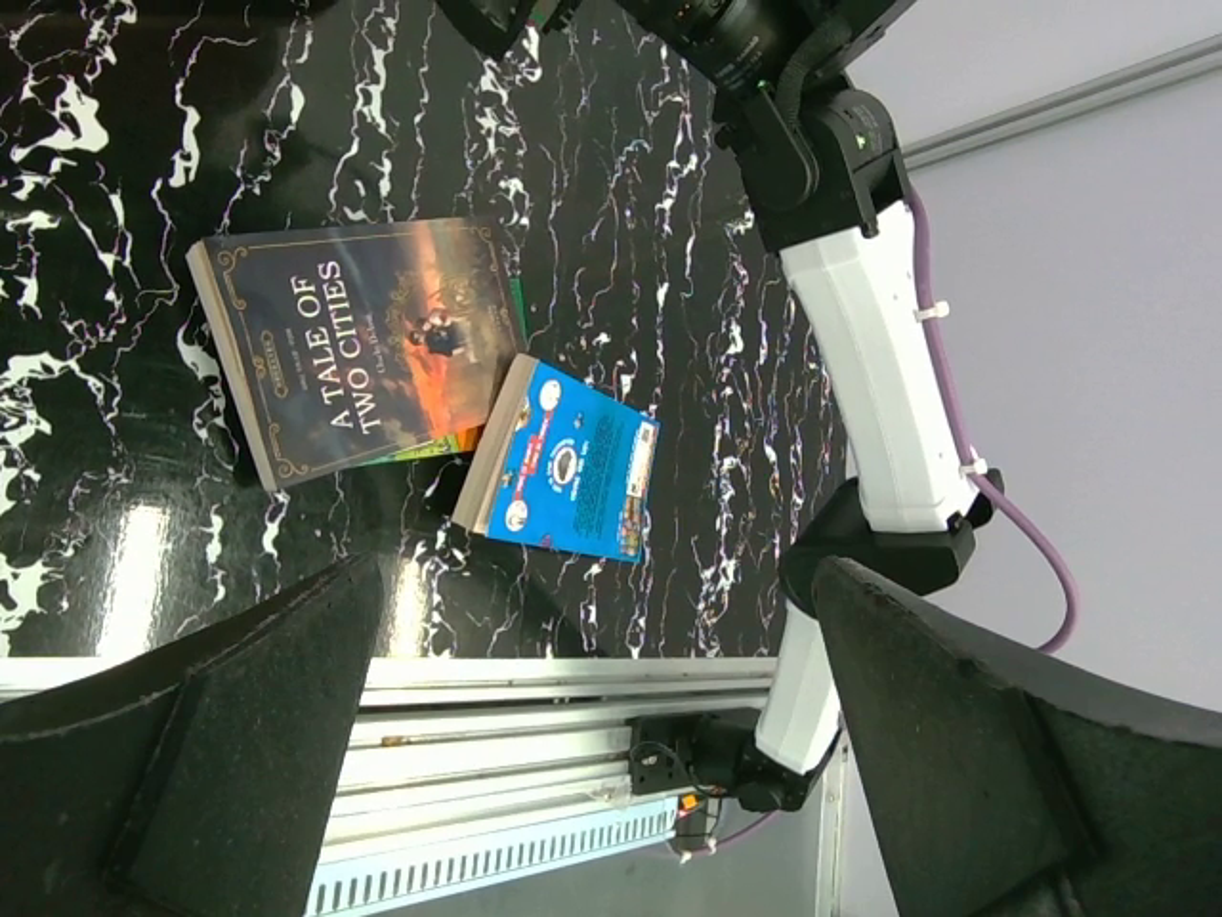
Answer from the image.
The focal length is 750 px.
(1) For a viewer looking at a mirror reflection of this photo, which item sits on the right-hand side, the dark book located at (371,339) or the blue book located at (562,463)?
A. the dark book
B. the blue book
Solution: A
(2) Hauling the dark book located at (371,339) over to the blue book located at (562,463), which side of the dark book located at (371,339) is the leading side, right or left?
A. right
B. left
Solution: A
